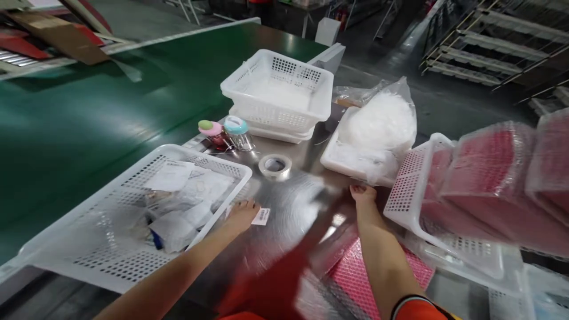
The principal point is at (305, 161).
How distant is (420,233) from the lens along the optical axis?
0.899 feet

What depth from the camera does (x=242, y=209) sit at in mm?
414

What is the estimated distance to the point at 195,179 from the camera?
19.93 inches

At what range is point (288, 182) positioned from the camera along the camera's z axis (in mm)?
575

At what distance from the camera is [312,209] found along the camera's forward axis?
0.517 m

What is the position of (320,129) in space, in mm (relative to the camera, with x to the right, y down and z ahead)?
(86, -234, 790)

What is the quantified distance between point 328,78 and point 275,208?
0.713 meters

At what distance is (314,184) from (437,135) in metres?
0.449

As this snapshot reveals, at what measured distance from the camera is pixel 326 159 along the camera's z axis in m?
0.478

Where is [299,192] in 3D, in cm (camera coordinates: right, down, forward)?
(-2.3, 16.2, 55.4)

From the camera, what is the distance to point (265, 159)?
547 mm

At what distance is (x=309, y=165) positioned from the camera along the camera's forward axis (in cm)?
74.7

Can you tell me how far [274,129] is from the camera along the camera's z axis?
0.520m

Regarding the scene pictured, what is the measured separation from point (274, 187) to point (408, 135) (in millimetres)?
544

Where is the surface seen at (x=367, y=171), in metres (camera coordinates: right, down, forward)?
(0.196, 0.044, 0.447)
